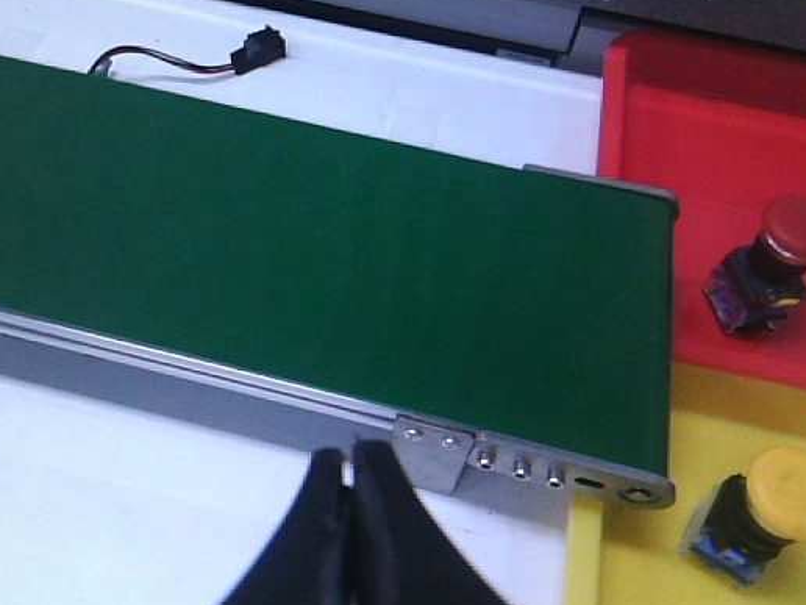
Quick check: fingertips to the yellow button located at <798, 501>, along the approach axis, how far? Answer in centimetres. Roughly is fine. Write numbers in words.
=> fifteen centimetres
The yellow button located at <798, 501> sits on which side of the fingers, left or right?
=> right
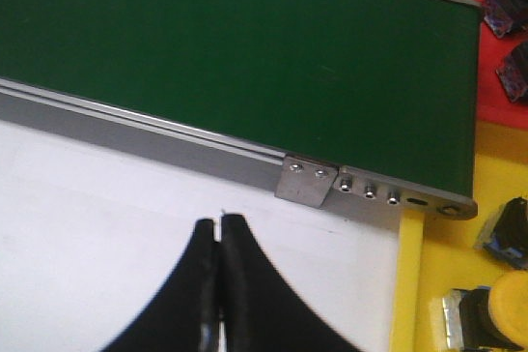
Quick check: fingertips to the yellow button located at <510, 290>, along the approach axis, how far? Answer in centimetres. Roughly is fine. Write numbers in words.
=> ten centimetres
The yellow button located at <510, 290> sits on which side of the fingers, left or right?
=> right
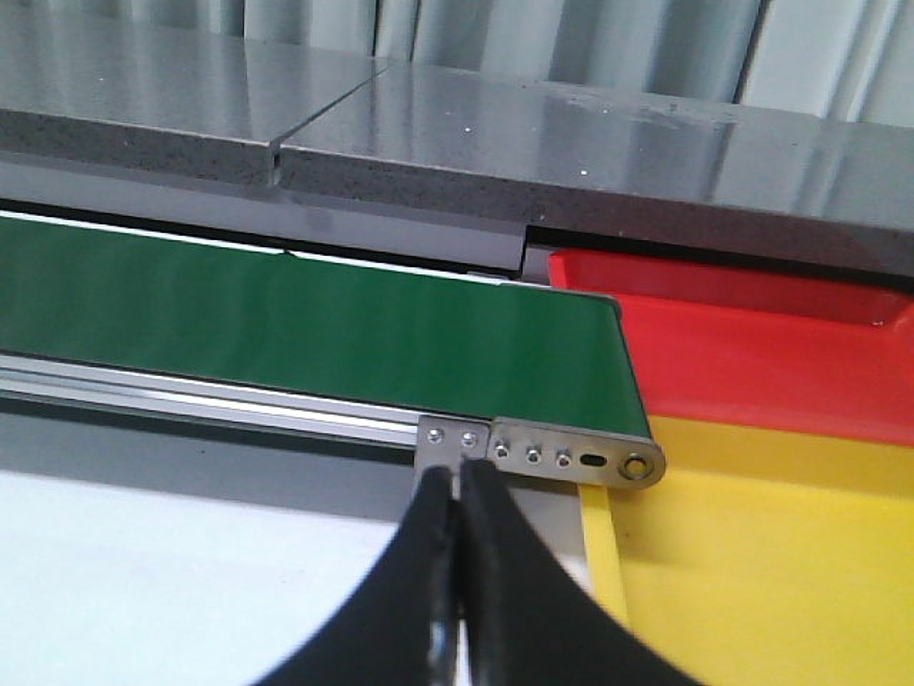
Quick check: fingertips to the yellow tray located at <760, 565>, along the approach axis, how far? Answer in centimetres. Roughly is fine. Write numbers in words.
=> nineteen centimetres
The yellow tray located at <760, 565> sits on which side of the fingers, left or right?
=> right
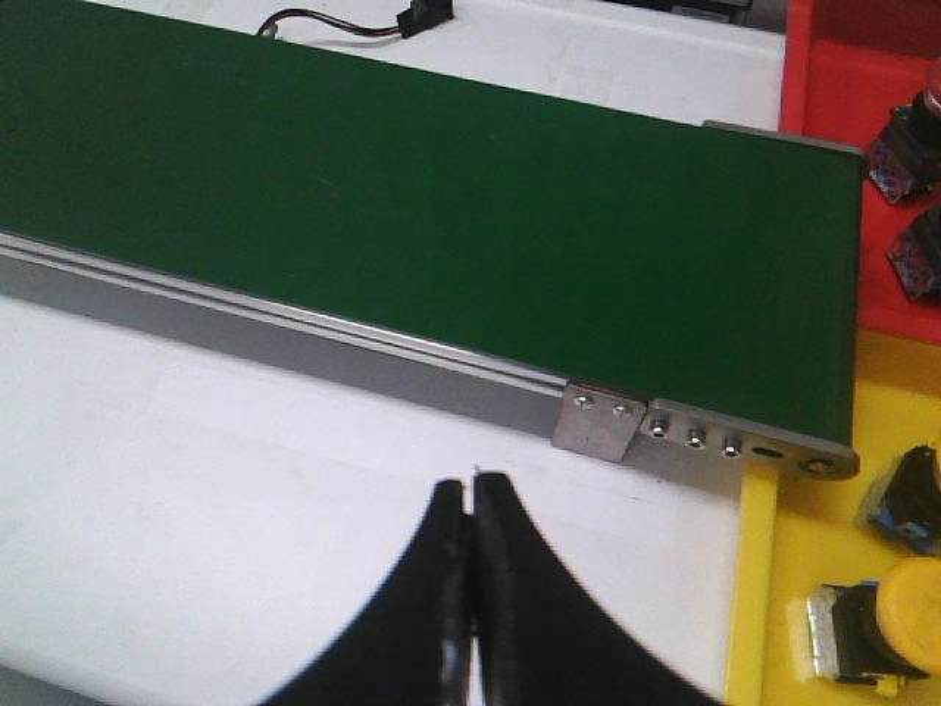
Quick check: fingertips to the yellow button located at <909, 589>, along the approach axis, how far? Answer in centimetres. Roughly is fine. Write numbers in words.
=> ten centimetres
The yellow button located at <909, 589> sits on which side of the fingers, left or right?
=> right
